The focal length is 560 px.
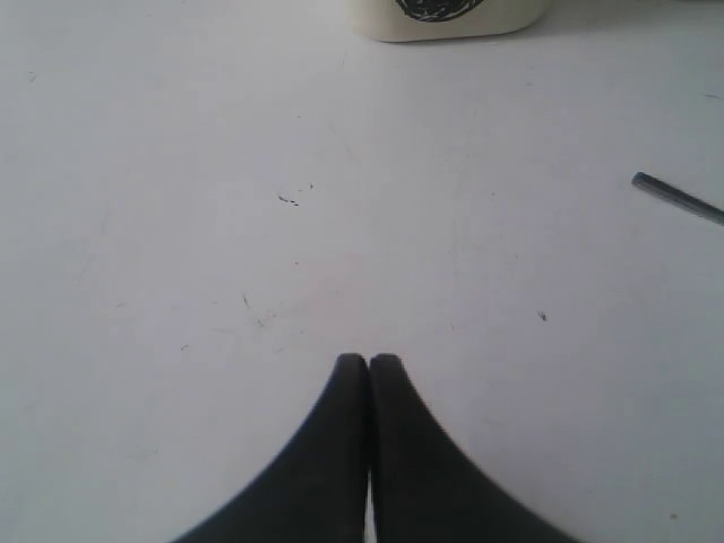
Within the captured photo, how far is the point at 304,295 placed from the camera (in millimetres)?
269

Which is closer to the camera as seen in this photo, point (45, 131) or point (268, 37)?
point (45, 131)

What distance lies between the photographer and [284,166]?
335 millimetres

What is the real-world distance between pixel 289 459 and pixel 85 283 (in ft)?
0.806

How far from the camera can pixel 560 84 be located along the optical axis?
14.50 inches

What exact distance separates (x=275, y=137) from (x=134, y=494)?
0.219m

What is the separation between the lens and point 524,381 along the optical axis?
0.758ft

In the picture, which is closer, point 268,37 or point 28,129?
point 28,129

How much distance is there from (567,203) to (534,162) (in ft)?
0.118

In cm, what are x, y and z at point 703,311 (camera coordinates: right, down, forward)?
(15.1, 2.9, 24.8)

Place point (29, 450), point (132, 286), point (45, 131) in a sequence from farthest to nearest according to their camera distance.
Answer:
point (45, 131) > point (132, 286) > point (29, 450)

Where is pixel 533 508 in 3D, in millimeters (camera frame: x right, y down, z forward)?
(61, 93, 199)

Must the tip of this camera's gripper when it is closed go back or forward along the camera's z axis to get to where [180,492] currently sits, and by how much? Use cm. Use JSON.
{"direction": "forward", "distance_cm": 9.3}

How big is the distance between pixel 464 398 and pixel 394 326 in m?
0.045

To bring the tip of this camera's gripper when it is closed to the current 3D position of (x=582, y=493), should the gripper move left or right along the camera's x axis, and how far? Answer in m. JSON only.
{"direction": "right", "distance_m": 0.078}

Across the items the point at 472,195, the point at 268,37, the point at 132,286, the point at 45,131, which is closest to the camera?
the point at 132,286

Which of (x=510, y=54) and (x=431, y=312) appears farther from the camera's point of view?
(x=510, y=54)

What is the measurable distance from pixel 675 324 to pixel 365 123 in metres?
0.208

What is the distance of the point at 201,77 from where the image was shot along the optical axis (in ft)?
1.342

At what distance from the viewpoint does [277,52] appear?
424 millimetres

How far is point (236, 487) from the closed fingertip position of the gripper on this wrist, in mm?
120

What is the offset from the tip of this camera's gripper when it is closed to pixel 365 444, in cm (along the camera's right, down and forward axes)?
(-0.1, 0.0, -3.0)

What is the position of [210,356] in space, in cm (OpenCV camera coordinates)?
(-6.7, 5.0, 25.0)

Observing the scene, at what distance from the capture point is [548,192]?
30.4cm

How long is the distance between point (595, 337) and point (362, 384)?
0.576ft

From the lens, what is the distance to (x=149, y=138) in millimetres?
365

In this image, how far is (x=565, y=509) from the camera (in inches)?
7.79
